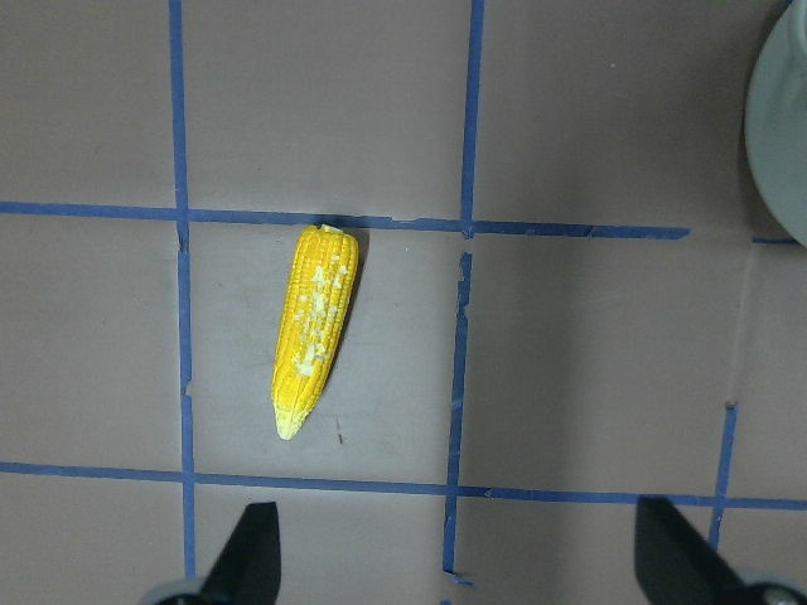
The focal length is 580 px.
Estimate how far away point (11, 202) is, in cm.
49.4
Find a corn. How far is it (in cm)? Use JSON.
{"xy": [325, 255], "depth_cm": 45.3}
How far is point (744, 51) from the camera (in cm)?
45.8
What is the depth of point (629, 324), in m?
0.500
